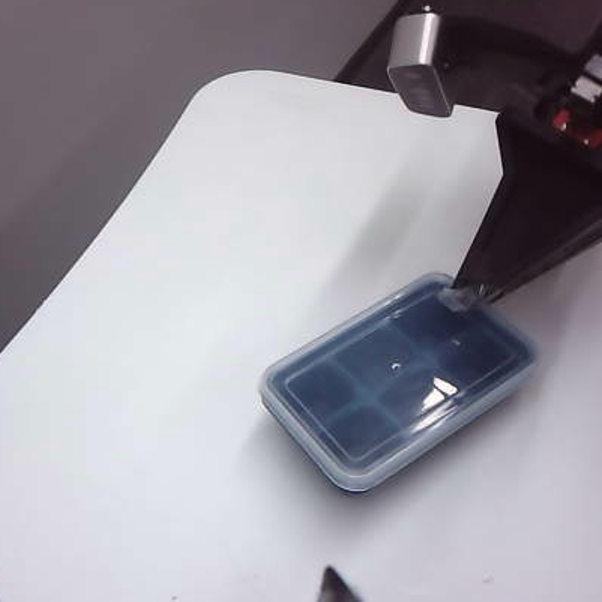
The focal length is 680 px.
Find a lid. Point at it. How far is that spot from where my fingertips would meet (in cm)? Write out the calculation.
Where the fingertips would meet: pixel (151, 581), depth ≈ 9.5 cm
Lid: pixel (371, 395), depth ≈ 29.3 cm
Ahead = object depth - fingertip depth = 29.3 - 9.5 = 19.8 cm
Right of the fingertips ≈ 7.5 cm
Down from the fingertips ≈ 0.0 cm
Straight-line distance = √(ahead² + right² + down²) = √(19.8² + 7.5² + 0.0²) = 21.2 cm
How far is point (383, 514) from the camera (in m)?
0.291
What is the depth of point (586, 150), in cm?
27.0
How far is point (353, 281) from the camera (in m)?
0.384
